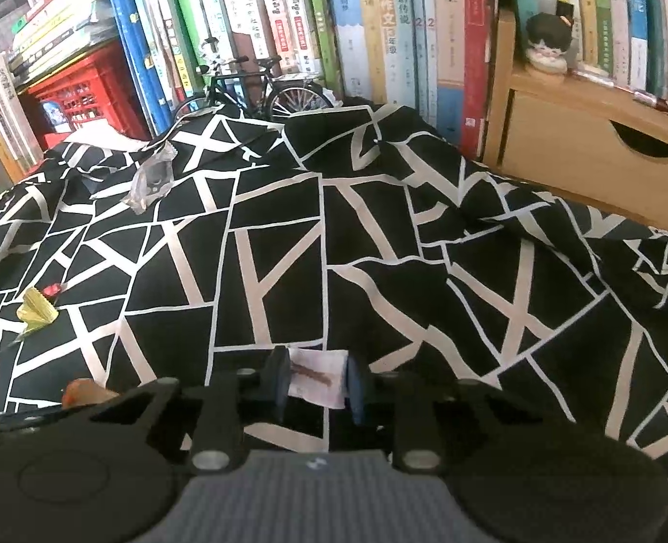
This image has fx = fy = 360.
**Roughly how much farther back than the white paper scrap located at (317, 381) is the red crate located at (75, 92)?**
7.4 in

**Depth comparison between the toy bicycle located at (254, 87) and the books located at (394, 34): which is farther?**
the toy bicycle

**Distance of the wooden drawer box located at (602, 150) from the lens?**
7.9 in

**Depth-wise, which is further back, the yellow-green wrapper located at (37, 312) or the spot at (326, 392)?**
the yellow-green wrapper located at (37, 312)

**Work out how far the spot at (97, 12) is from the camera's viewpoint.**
9.2 in

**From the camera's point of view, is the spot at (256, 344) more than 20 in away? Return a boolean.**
false

